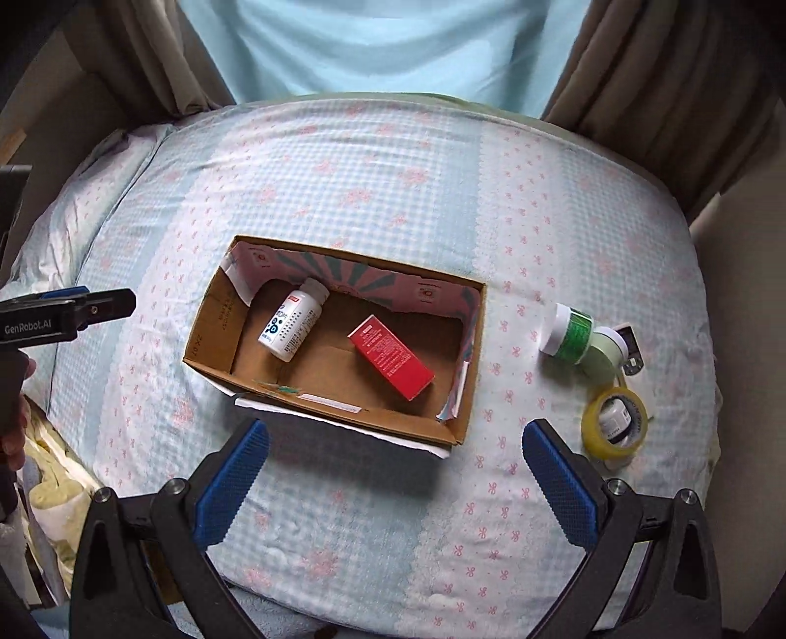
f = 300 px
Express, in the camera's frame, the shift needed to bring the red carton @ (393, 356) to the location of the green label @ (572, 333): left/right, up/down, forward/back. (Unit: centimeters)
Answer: Right 21.2 centimetres; up 2.3 centimetres; back 0.3 centimetres.
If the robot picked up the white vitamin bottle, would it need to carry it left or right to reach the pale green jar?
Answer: Right.
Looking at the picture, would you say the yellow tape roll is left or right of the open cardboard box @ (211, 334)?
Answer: Right.
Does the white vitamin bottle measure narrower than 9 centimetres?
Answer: Yes.
